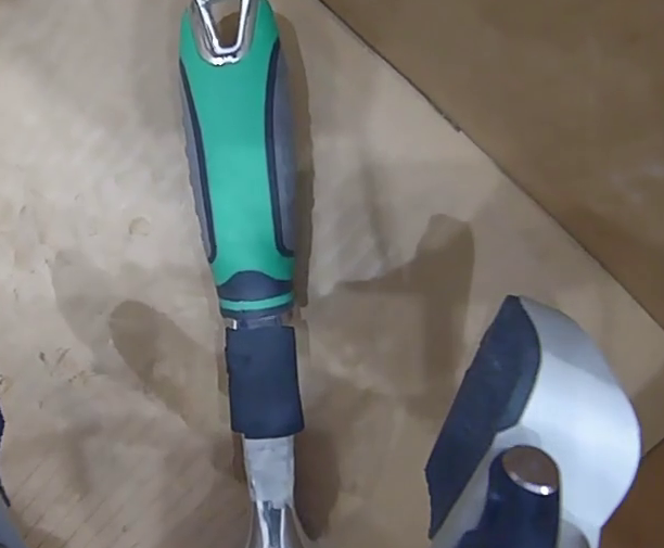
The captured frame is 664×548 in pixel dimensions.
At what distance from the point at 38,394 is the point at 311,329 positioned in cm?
9.5

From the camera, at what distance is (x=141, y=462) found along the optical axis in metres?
0.172

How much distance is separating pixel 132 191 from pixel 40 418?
0.085 m

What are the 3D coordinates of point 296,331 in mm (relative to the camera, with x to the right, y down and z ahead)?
(-12, 19, 166)

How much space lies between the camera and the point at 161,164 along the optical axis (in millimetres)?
152

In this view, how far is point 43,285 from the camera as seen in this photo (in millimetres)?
158

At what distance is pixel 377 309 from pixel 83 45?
11.9 centimetres

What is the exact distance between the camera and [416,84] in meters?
0.148

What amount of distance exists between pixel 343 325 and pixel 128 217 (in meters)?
0.075

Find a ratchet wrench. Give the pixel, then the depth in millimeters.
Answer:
(244, 141), 128 millimeters

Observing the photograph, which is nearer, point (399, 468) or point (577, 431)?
point (577, 431)

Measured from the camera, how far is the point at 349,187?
0.157 metres

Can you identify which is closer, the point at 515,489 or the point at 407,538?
the point at 515,489

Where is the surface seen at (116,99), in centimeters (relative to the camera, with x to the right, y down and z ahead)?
(-6.5, -5.2, 14.8)

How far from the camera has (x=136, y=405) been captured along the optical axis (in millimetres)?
168

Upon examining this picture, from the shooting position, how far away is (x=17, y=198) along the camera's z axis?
5.99 inches

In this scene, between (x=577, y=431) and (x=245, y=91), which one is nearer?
(x=577, y=431)

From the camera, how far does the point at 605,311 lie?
0.552 ft
